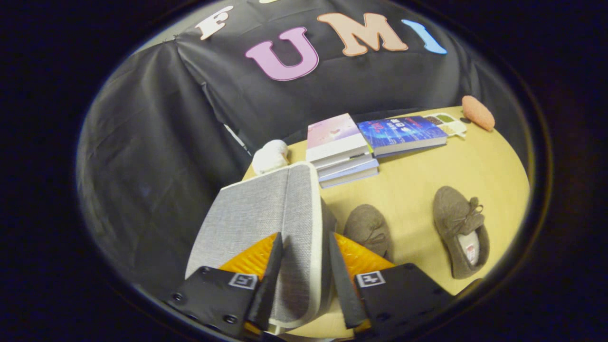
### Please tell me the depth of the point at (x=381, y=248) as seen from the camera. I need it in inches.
Approx. 8.1 inches

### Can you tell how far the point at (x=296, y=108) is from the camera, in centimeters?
Approx. 69.3 centimeters

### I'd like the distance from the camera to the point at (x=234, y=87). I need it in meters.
Approx. 0.580 meters

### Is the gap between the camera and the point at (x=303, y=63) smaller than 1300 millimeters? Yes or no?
Yes

